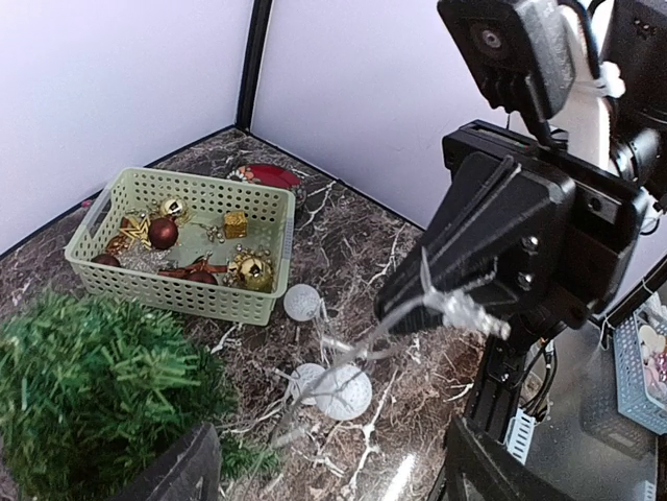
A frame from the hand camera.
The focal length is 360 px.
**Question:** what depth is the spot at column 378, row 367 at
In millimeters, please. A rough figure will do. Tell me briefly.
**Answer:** I'd estimate 472 millimetres.

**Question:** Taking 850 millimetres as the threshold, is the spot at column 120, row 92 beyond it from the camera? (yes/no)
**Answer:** no

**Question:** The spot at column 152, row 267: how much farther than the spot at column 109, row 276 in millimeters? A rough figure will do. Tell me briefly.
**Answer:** About 79 millimetres.

